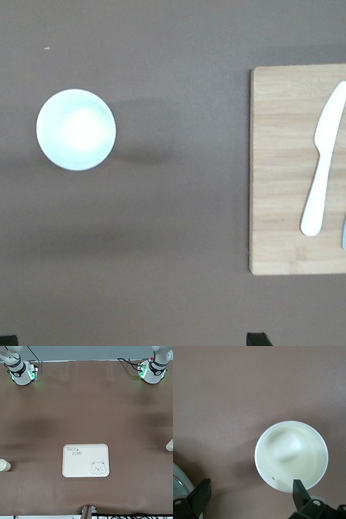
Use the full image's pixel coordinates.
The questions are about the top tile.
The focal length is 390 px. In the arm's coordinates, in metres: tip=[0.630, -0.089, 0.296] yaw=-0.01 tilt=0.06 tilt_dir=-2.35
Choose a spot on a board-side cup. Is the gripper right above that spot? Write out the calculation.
Board-side cup: at (76, 130)
Spot straight below the gripper: (157, 209)
Gap right in the image ≈ -0.079 m
Gap up in the image ≈ 0.091 m
Image right, in the arm's axes = (cos(yaw), sin(yaw)) = (cos(-0.01), sin(-0.01)) = (1.000, -0.010)
Image up, in the arm's axes = (-sin(yaw), cos(yaw)) = (0.010, 1.000)
Move = gap right * image right + gap up * image up = -0.079 * (1.000, -0.010) + 0.091 * (0.010, 1.000) = (-0.078, 0.092) m
Goal = tip + move = (0.630, -0.089) + (-0.078, 0.092) = (0.552, 0.003) m
Length of the move = sqrt((-0.078)^2 + 0.092^2) = 0.121 m
Lined up (within 0.02 m)? 0.121 >= 0.02, so no
